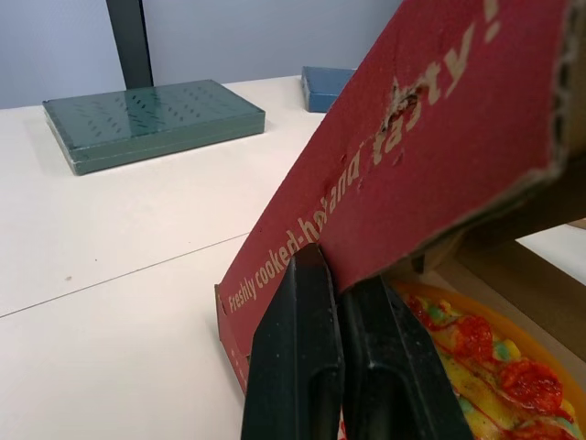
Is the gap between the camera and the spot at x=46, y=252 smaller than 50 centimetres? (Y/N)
Y
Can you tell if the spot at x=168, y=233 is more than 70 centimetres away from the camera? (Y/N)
N
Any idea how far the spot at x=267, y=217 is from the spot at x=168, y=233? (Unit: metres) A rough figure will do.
0.21
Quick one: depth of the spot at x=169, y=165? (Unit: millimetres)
412
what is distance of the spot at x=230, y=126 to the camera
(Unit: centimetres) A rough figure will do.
46
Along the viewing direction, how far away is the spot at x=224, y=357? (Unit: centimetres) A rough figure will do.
22
